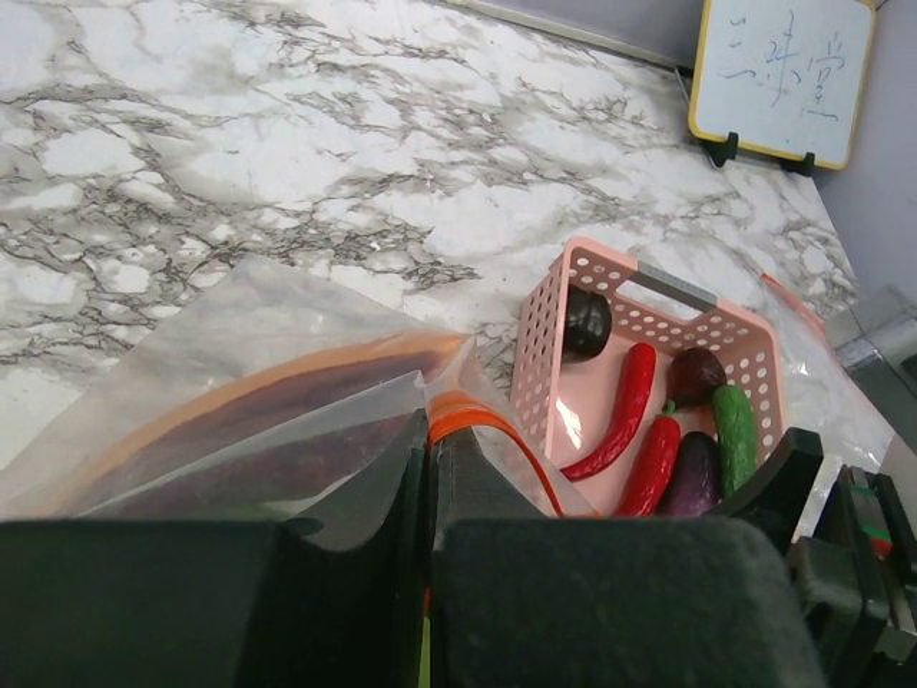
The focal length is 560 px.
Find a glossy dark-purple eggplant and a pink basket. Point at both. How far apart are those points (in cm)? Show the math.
Glossy dark-purple eggplant: pixel (692, 493), depth ≈ 42.2 cm
Pink basket: pixel (578, 414), depth ≈ 45.2 cm
Offset in the image plane ≈ 9.8 cm
Depth offset = 45.2 − 42.2 = 3.0 cm
Total distance = √(offset in the image plane² + depth offset²) = √(9.8² + 3.0²) = 10.2 cm
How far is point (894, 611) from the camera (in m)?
0.136
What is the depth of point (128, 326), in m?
0.346
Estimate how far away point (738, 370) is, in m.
0.483
